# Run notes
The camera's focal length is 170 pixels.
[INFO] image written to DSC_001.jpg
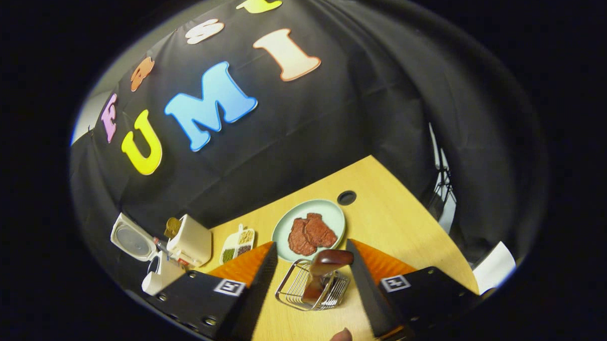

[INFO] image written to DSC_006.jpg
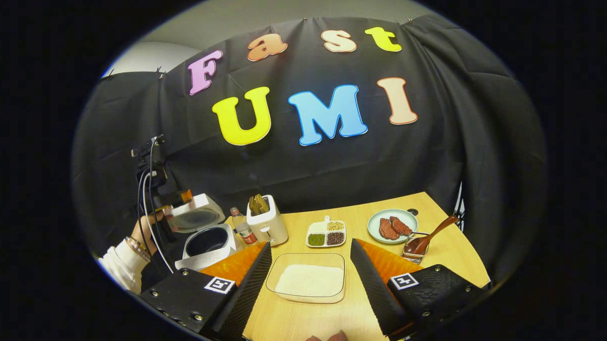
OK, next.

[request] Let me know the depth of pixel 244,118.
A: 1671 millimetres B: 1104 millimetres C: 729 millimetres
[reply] C: 729 millimetres
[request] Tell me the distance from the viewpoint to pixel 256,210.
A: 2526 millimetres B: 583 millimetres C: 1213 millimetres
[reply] B: 583 millimetres
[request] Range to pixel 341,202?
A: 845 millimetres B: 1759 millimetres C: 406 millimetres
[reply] A: 845 millimetres
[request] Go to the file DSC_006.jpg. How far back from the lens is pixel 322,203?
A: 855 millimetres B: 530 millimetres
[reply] A: 855 millimetres
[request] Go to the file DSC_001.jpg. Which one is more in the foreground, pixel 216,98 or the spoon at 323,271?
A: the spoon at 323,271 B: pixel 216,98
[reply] A: the spoon at 323,271
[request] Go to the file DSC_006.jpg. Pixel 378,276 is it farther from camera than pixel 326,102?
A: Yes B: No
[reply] B: No
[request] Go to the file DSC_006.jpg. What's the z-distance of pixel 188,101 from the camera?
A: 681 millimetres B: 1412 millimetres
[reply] A: 681 millimetres
